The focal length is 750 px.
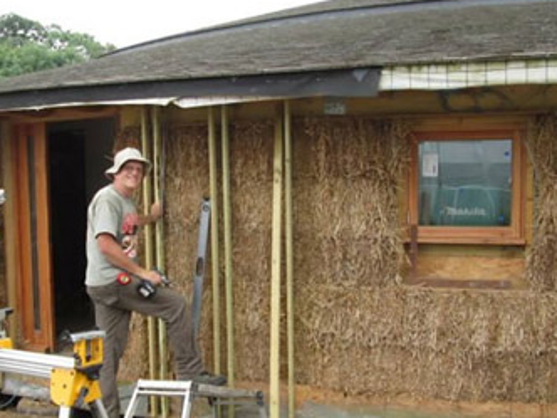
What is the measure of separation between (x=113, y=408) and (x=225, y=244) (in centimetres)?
144

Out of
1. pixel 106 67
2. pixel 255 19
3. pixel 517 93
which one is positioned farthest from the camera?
pixel 255 19

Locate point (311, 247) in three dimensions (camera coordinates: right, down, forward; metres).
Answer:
(0.24, 0.28, 5.58)

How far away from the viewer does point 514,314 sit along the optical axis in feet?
17.2

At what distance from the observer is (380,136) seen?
543cm

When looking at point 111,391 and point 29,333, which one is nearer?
point 111,391

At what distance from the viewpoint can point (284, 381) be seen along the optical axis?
5681mm

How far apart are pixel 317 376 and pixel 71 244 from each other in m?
4.65

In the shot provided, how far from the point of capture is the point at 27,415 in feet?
20.7

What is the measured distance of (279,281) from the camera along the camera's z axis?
5251 mm

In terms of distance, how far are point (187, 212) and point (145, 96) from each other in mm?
1042

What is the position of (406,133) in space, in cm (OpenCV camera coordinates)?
(89, -53, 540)

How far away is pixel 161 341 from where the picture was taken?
5.80 metres

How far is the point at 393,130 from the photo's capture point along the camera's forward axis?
5.39 m

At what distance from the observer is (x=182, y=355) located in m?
5.34

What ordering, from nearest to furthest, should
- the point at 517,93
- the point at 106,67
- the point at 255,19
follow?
the point at 517,93 → the point at 106,67 → the point at 255,19

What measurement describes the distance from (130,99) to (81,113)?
117cm

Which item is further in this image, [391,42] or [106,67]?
[106,67]

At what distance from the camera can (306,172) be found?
5.56 meters

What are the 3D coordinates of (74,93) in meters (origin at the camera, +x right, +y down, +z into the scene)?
(-1.52, -0.87, 5.49)

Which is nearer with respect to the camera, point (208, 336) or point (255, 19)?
point (208, 336)

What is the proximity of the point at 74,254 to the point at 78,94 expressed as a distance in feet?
13.6

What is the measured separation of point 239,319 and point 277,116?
1592mm
